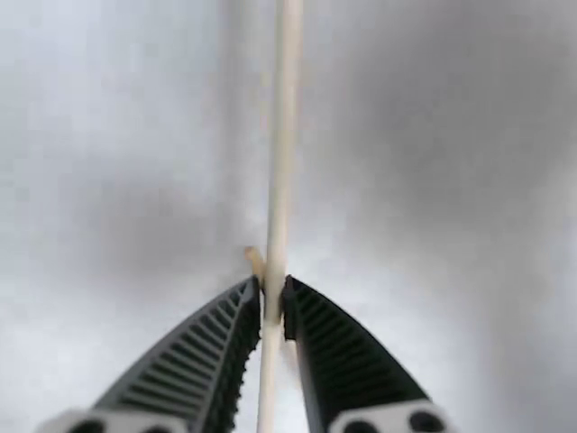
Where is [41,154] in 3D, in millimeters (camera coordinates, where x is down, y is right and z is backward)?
(-16, -67, -115)

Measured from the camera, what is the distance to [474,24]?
0.10 m

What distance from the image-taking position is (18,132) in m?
0.11

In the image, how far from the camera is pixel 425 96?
10.9 cm

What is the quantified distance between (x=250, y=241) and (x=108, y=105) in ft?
0.19

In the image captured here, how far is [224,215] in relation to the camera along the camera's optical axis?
127mm

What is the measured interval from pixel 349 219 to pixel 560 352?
115mm

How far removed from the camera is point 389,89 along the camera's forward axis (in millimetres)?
108

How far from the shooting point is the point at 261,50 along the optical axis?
101mm

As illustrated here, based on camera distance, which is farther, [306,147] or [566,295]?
[566,295]

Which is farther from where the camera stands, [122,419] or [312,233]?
[312,233]

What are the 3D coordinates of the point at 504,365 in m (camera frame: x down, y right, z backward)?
(0.064, 0.094, -0.172)

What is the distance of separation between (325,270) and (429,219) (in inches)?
1.49

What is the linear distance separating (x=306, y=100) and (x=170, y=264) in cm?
7.0

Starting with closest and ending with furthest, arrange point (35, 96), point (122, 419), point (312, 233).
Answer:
point (122, 419)
point (35, 96)
point (312, 233)

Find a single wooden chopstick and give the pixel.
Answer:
(287, 135)

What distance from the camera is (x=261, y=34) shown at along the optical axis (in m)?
0.10

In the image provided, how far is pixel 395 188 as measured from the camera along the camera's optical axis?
0.12 metres
